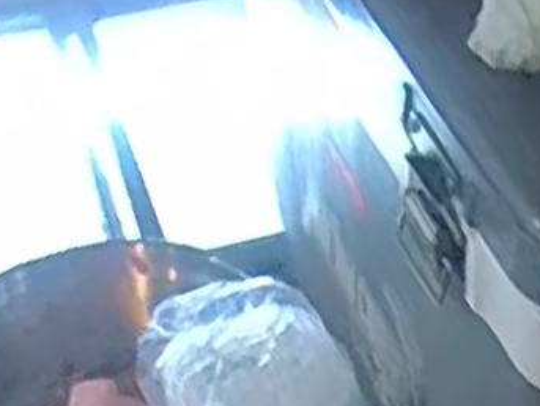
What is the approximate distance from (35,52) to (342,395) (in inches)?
25.00

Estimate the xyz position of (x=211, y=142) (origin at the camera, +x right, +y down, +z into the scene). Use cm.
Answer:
(-6.3, -6.6, 133.0)

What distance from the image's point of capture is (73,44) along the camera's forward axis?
44.26 inches

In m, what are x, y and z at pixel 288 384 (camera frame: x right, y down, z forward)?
(0.009, 0.087, 0.570)

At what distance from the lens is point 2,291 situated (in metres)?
0.82

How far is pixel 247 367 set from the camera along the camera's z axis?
0.57 meters

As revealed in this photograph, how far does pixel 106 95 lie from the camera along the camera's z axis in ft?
3.89

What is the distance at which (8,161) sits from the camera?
115.5 centimetres

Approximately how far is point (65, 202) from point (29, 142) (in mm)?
80

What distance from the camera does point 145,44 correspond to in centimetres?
117.4

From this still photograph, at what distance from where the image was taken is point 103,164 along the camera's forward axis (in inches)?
48.66

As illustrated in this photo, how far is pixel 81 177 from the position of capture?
1214 mm

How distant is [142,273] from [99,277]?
0.105ft

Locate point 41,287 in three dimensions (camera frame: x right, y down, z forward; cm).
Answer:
(-15.1, 5.7, 81.8)

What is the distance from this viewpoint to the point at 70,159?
1202 mm

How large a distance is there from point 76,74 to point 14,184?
122mm
